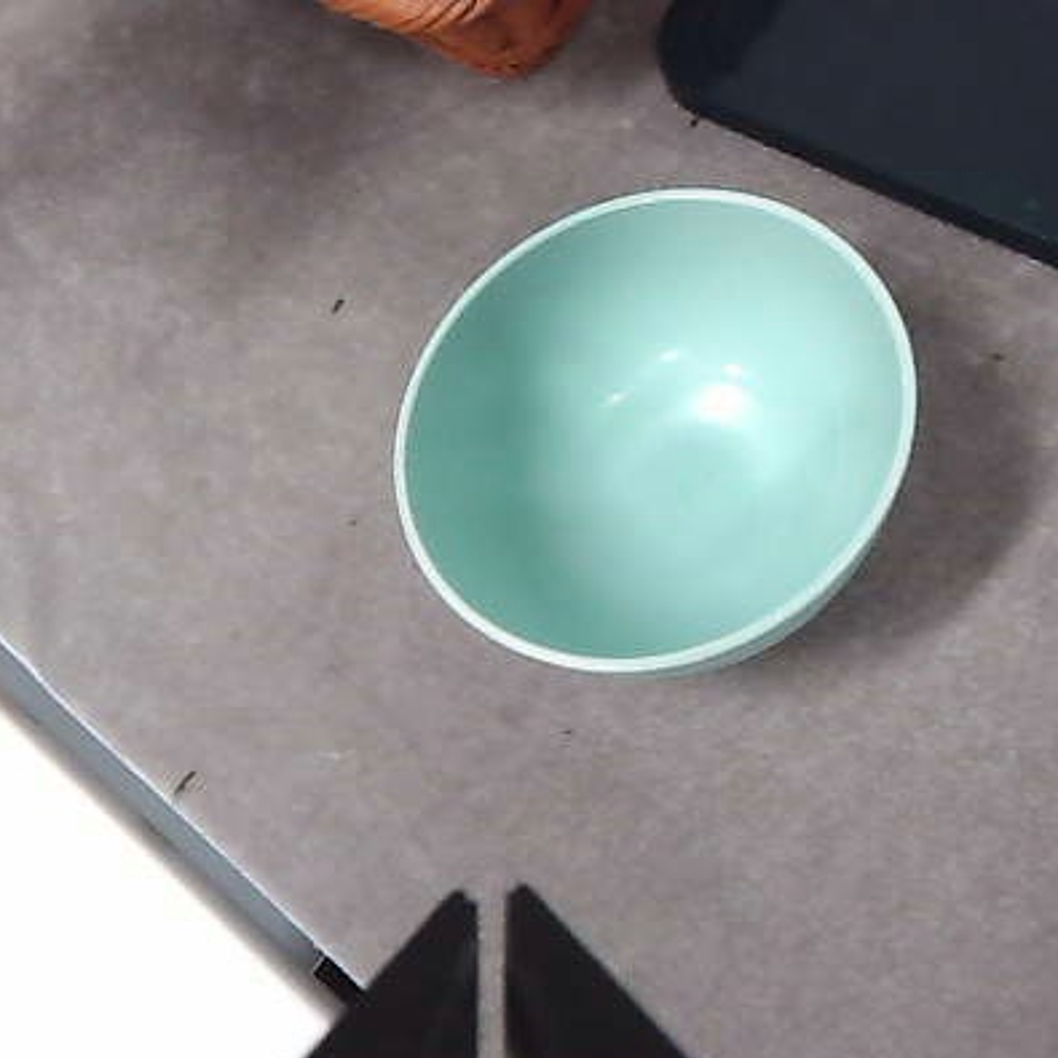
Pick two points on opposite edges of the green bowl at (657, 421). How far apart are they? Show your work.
Physical size ≈ 12.1 cm
Edge pixels: (397, 431), (912, 431)
Size in pixels = 912 − 397 = 515 px
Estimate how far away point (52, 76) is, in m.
0.474
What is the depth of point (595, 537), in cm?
32.6
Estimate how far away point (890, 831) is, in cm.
28.2
